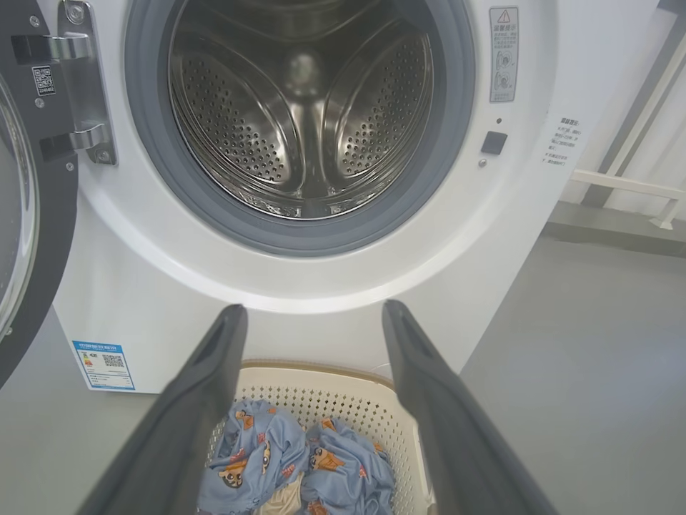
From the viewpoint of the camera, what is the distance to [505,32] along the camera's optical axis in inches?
12.17

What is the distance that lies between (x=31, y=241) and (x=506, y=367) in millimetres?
789

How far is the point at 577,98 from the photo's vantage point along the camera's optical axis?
0.338 metres

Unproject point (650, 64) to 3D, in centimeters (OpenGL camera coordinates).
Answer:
(98.4, 61.6, -112.6)

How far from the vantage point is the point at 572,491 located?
55.7 cm

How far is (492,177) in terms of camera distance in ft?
1.285

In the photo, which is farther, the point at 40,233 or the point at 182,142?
the point at 182,142

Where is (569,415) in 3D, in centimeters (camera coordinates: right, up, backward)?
(41.7, -29.1, -67.4)

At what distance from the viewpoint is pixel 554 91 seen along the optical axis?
0.333 meters

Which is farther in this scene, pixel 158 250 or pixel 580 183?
pixel 580 183

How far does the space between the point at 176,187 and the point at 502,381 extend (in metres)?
0.675

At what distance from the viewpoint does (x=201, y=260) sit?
16.27 inches

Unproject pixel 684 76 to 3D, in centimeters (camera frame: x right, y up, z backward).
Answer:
(108.1, 57.1, -110.9)

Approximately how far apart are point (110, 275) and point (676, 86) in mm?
1631

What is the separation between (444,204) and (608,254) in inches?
46.14

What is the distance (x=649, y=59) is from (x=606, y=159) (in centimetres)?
34.0

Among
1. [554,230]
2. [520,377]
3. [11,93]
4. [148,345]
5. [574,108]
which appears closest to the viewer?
[11,93]

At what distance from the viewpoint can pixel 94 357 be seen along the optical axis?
47.2 cm

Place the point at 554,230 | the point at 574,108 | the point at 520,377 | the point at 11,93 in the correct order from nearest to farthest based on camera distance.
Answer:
the point at 11,93, the point at 574,108, the point at 520,377, the point at 554,230

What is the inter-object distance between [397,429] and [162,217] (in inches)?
15.92

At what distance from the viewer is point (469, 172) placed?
15.19 inches

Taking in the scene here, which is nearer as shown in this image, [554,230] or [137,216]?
[137,216]

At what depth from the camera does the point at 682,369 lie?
83.4cm
